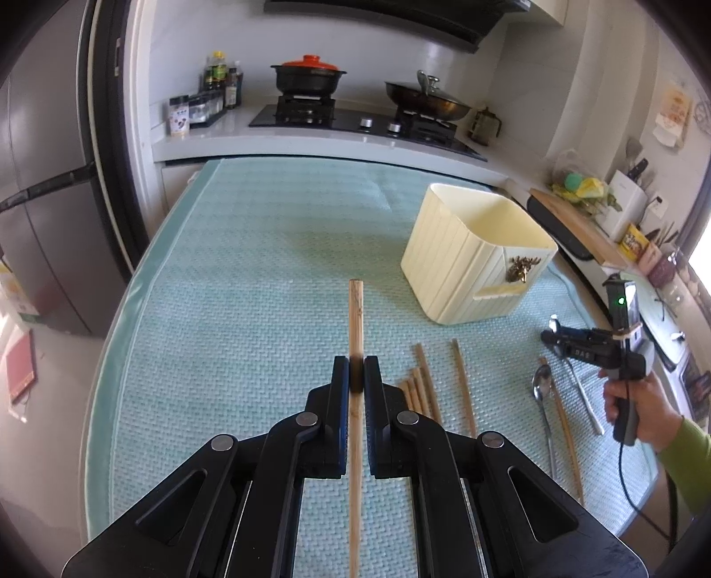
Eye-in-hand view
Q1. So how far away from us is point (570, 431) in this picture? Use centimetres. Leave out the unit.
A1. 23.3

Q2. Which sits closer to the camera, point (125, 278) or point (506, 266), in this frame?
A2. point (506, 266)

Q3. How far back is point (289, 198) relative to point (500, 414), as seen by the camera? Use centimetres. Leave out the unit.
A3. 21.8

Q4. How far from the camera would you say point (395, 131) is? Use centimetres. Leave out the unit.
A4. 71.3

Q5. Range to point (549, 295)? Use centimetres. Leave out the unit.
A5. 41.5

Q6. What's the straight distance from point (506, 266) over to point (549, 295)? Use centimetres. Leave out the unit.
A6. 25.6

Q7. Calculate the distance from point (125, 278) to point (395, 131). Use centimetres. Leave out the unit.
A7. 97.3

